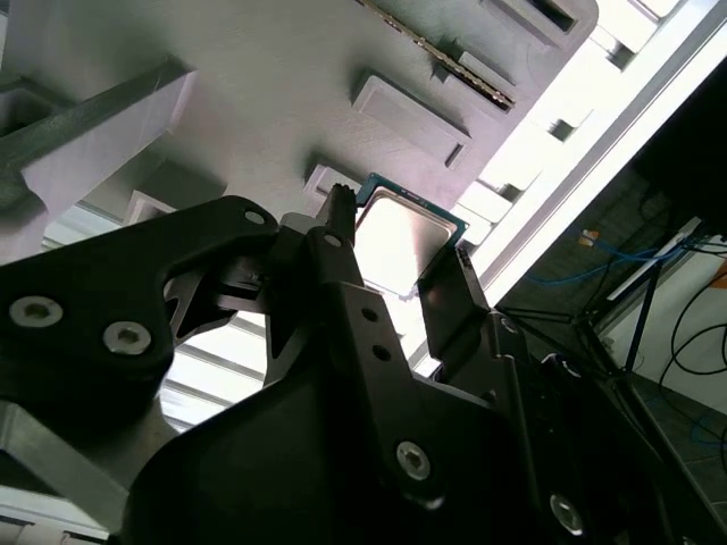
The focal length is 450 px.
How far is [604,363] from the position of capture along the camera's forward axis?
3.598 ft

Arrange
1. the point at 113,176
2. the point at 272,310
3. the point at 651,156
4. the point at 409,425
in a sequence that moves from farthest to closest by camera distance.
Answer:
the point at 651,156
the point at 113,176
the point at 272,310
the point at 409,425

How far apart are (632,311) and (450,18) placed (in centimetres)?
121.9

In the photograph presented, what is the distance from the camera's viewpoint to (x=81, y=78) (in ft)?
0.68

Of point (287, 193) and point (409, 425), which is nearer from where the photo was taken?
point (409, 425)

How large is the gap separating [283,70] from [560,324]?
1.25 m

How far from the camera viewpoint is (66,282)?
0.07 m

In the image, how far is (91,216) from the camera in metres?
0.25

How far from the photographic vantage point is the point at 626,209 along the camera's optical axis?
3.886 ft

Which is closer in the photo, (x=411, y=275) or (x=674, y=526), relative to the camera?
(x=674, y=526)

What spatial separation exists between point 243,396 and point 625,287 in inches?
38.76

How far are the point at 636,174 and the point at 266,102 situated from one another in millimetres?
1189

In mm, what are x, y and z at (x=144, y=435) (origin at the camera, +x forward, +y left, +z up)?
(64, 31, -24)

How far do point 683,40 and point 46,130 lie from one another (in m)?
0.26

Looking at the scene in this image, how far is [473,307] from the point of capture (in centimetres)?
12.9

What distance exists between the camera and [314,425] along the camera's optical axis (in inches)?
2.73

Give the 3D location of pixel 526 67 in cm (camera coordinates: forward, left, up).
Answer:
(20.3, -7.5, 9.2)

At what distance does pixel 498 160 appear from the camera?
236 millimetres

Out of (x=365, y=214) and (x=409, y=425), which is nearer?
(x=409, y=425)

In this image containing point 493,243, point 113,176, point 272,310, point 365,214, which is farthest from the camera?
point 493,243

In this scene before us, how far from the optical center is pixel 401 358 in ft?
0.27

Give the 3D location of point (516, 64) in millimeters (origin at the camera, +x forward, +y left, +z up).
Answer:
(203, -70, 94)

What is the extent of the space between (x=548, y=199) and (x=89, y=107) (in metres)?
0.22
